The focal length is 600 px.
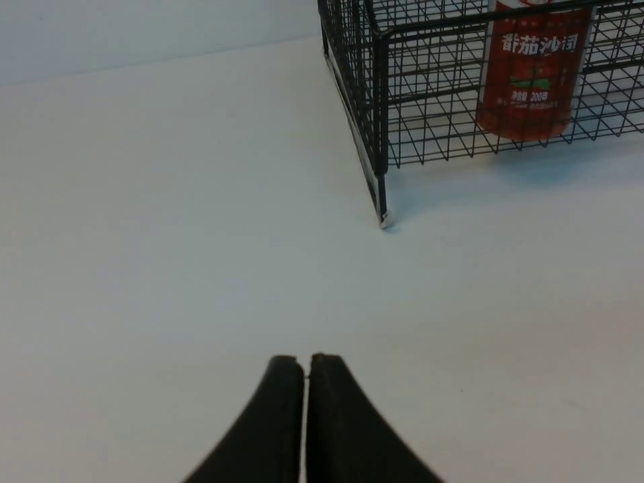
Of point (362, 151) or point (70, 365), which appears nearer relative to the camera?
point (70, 365)

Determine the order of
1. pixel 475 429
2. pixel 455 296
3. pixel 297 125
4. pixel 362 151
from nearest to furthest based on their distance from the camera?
pixel 475 429 → pixel 455 296 → pixel 362 151 → pixel 297 125

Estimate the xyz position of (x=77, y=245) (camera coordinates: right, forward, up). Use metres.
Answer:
(-0.153, 0.374, -0.002)

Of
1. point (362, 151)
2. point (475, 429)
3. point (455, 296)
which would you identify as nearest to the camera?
point (475, 429)

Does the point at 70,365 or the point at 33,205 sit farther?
the point at 33,205

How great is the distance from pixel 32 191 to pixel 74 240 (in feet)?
0.238

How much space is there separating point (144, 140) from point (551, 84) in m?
0.286

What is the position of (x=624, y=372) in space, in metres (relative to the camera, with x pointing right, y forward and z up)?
(0.137, 0.281, -0.059)

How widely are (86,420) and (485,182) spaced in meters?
0.270

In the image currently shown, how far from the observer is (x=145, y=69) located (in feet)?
1.793

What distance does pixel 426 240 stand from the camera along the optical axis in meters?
0.355

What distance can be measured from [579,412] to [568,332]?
44mm

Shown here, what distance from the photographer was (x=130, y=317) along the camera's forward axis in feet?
1.072

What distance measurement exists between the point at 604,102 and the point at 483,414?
0.910ft

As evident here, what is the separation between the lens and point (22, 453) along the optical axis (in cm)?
27.0

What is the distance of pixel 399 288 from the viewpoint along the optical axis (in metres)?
0.329

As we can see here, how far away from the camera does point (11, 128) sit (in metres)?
0.488

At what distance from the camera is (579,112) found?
43.8cm

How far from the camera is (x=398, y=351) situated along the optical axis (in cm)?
29.8

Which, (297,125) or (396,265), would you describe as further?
(297,125)

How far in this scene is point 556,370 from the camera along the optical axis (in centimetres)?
28.5

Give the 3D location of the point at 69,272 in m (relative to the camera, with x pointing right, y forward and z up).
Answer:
(-0.151, 0.356, -0.019)

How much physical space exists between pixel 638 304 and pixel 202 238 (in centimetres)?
24.1
